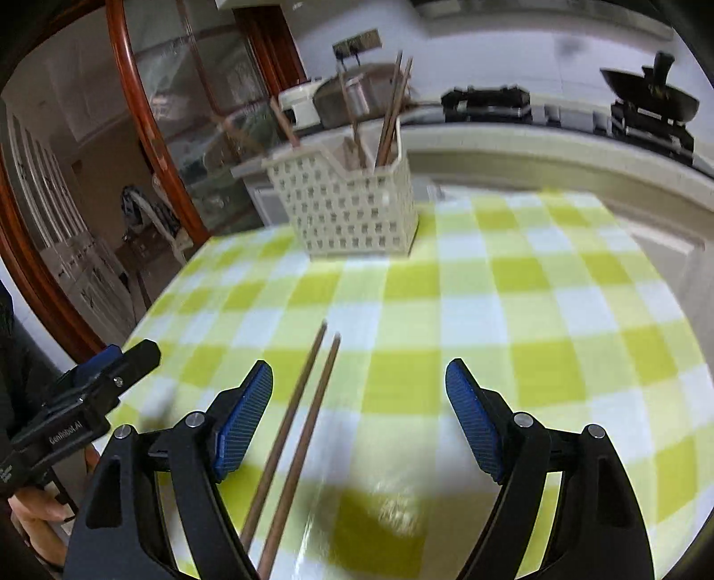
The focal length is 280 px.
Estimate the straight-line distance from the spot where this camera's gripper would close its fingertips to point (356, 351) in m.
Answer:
0.105

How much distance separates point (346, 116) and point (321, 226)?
2.076 feet

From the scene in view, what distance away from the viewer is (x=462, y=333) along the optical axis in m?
0.217

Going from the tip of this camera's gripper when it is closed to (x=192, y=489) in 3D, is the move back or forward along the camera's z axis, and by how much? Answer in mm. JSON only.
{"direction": "back", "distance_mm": 84}

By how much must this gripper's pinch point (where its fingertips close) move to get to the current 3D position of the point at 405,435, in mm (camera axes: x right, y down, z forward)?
(31, 58, 38)

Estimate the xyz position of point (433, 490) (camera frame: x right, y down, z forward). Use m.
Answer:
(0.045, 0.119, 0.133)

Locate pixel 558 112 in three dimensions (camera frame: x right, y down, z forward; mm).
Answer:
(369, -338, 320)

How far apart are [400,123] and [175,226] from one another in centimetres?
220.1

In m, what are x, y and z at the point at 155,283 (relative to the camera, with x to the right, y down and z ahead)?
(-2.488, -0.141, 2.707)

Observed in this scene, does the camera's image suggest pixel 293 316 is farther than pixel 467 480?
Yes

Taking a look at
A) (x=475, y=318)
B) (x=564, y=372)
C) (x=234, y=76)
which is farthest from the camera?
(x=234, y=76)

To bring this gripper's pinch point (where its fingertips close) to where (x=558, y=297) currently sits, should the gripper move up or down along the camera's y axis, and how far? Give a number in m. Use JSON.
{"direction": "up", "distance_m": 0.034}

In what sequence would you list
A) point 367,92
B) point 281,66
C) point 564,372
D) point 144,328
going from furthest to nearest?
point 281,66, point 367,92, point 144,328, point 564,372

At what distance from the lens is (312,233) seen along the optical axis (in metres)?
0.337

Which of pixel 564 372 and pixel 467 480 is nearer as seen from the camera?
pixel 467 480

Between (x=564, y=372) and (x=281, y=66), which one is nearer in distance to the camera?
(x=564, y=372)

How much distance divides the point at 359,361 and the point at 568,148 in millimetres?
429

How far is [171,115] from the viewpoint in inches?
31.02

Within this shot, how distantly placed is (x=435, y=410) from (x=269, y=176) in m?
0.294

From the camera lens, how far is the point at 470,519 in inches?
4.36

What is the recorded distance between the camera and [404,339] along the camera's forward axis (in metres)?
0.230

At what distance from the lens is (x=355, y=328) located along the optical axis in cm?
25.5

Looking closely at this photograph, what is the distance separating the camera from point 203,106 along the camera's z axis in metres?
0.891

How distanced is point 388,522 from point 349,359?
0.137m

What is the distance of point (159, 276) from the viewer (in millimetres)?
2817

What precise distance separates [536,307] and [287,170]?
29.2 cm

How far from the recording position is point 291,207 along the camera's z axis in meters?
0.317
